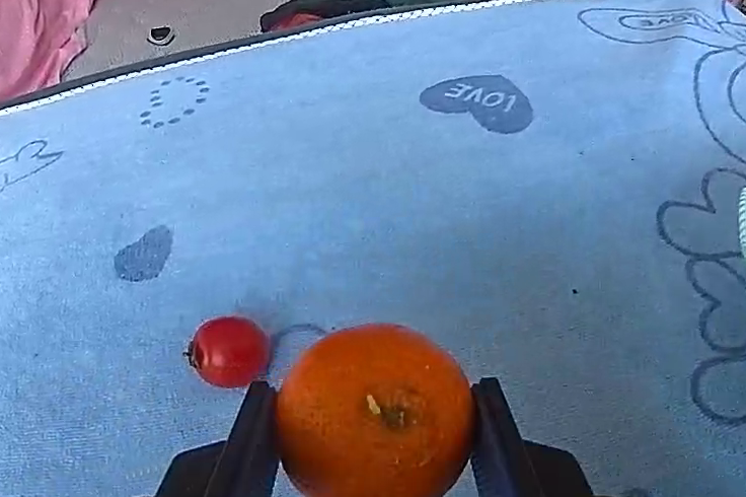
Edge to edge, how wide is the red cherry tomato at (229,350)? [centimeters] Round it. About 3 cm
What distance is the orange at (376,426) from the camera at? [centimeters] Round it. About 10 cm
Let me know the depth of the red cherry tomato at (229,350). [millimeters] About 228 mm
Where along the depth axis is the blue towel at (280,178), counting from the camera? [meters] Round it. About 0.34 m
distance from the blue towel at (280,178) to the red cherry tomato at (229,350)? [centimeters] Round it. About 13 cm
